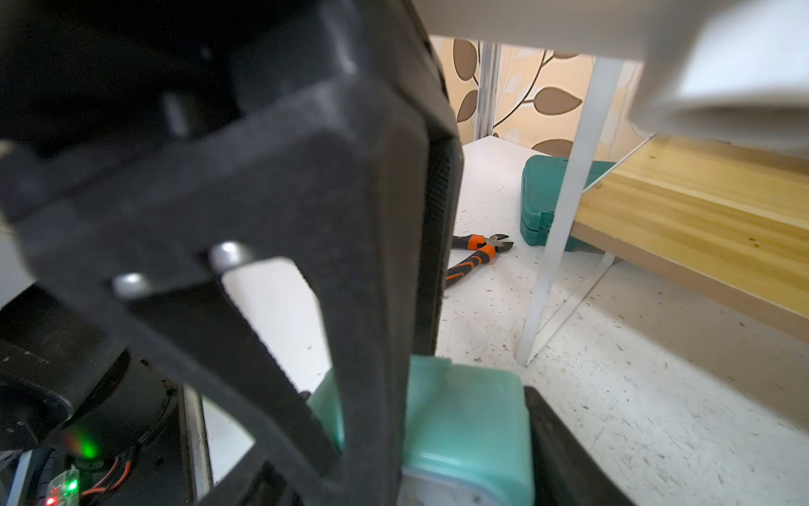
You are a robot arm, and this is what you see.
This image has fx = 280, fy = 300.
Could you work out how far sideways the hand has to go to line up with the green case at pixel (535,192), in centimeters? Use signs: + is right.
17.9

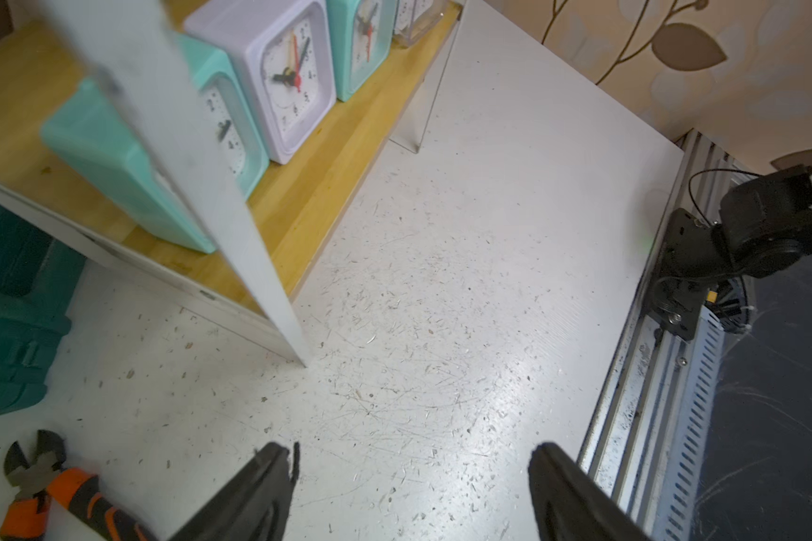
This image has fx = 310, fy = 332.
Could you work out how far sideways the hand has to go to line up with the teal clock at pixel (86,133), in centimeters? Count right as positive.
-10.4

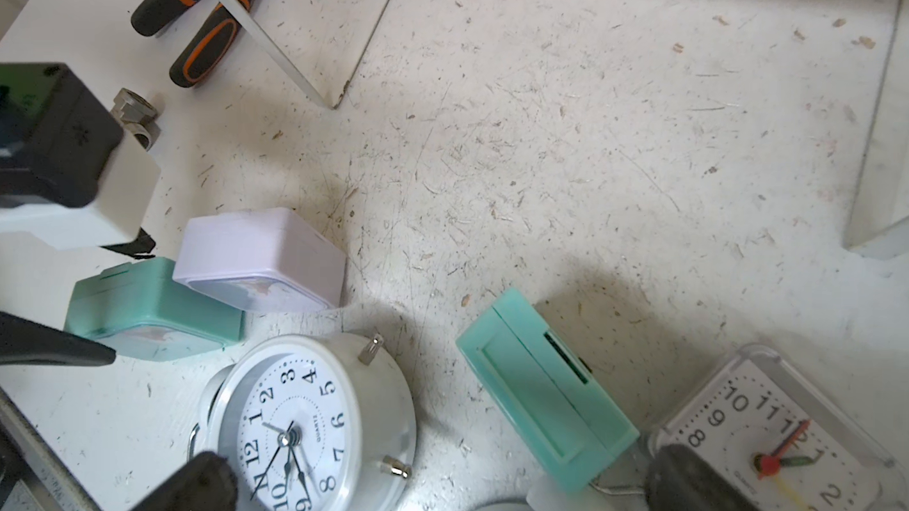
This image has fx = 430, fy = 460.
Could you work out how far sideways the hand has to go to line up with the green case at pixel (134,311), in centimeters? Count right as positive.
-14.4

